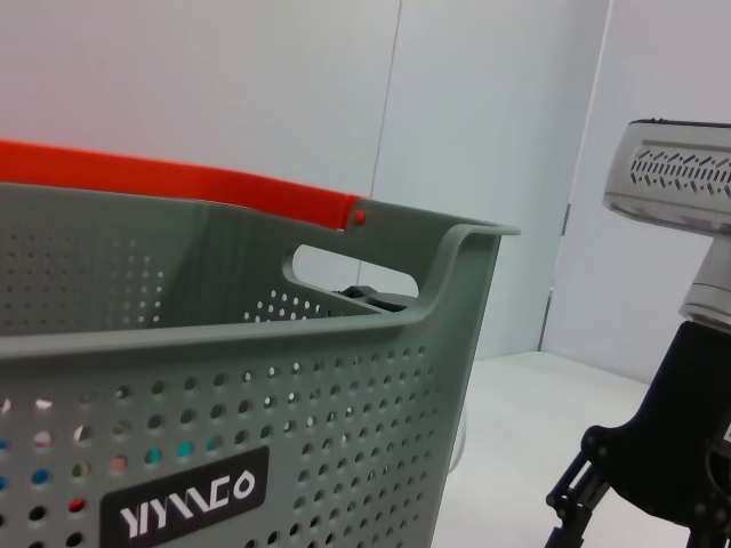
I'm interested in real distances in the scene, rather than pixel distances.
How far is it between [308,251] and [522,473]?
261mm

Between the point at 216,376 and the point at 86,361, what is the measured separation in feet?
0.14

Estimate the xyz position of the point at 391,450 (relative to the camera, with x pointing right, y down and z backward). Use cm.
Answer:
(1.4, 7.2, -29.1)

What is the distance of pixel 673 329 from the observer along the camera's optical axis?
0.87 metres

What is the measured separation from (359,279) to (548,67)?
368mm

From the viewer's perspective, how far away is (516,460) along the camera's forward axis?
57.0 centimetres

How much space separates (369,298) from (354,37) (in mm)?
238

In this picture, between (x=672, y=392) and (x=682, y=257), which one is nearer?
(x=672, y=392)

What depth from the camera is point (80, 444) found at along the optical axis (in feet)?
0.60

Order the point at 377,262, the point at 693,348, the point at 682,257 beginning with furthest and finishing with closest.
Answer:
the point at 682,257 → the point at 377,262 → the point at 693,348

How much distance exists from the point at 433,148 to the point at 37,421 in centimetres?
58.0

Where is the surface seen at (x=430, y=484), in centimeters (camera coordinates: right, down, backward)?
(3.3, 9.6, -32.3)

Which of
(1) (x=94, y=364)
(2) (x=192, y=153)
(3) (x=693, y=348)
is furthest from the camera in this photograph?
(2) (x=192, y=153)

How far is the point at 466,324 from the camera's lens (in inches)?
12.35

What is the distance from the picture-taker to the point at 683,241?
2.833 feet

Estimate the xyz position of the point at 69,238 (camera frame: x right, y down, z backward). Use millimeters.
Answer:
(-174, -24, -421)

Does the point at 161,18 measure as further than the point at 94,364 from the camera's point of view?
Yes

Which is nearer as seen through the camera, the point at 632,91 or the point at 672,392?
the point at 672,392

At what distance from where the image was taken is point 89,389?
0.595ft

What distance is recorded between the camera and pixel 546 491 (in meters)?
0.52

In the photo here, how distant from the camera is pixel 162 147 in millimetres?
488

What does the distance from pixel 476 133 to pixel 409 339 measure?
519 millimetres

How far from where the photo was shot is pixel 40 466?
178mm
